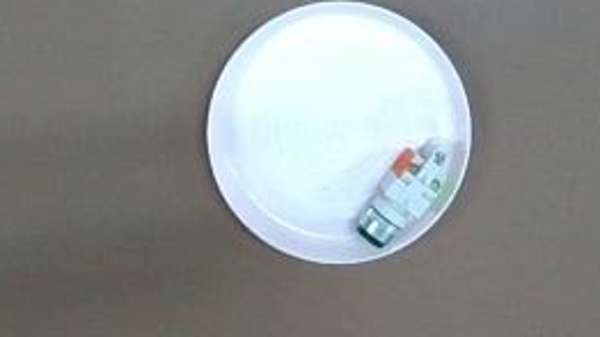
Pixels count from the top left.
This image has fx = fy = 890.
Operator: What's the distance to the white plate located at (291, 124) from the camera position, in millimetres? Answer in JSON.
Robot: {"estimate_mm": 633}
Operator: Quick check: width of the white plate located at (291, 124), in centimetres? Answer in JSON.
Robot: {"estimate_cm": 18.7}
